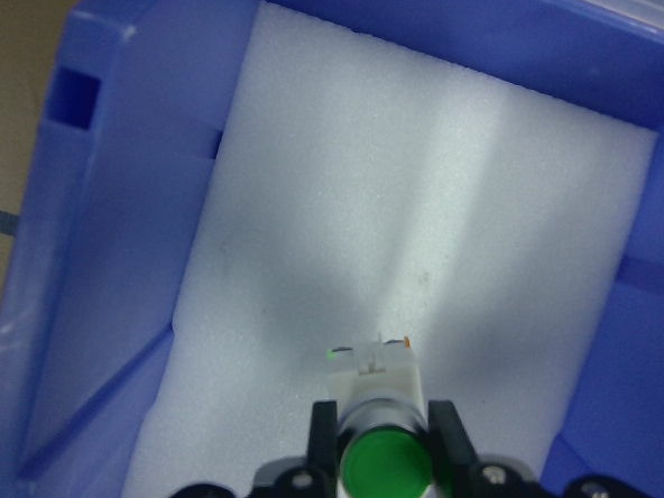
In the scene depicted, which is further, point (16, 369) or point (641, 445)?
point (641, 445)

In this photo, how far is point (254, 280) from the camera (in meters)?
0.234

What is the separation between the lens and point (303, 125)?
22.6cm

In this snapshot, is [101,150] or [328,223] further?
[328,223]

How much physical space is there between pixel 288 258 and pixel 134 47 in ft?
0.436

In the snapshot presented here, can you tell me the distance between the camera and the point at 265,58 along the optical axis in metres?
0.222

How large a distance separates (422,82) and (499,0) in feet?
0.176

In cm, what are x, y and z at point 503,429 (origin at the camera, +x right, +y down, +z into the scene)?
(8.1, 8.6, 24.6)

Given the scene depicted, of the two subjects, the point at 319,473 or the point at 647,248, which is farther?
the point at 647,248

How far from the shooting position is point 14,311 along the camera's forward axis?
11.0 cm

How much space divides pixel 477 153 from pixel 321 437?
14.8 centimetres

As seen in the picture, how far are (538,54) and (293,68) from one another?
0.329ft

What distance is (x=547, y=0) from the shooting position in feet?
0.558

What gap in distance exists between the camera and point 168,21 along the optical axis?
12.6 centimetres

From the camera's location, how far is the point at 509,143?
230 millimetres

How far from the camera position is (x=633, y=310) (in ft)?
0.718

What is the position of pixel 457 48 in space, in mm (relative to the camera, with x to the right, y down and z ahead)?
(52, -83, 212)

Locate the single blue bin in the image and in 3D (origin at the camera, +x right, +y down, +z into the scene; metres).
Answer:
(118, 251), at (-0.057, 0.001, 0.140)
